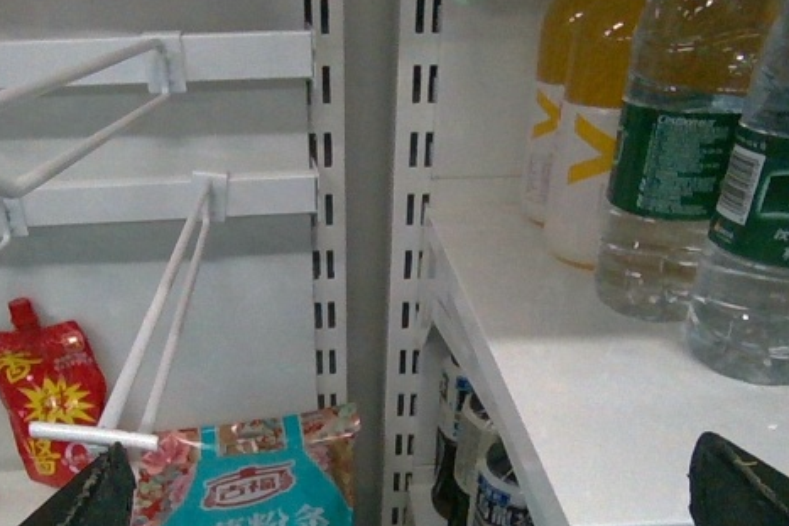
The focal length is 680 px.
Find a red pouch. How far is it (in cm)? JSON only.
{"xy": [48, 378], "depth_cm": 57.0}
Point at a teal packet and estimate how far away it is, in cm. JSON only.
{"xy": [242, 513], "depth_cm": 52.1}
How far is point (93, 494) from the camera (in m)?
0.084
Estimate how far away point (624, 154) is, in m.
0.351
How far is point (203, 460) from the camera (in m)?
0.601
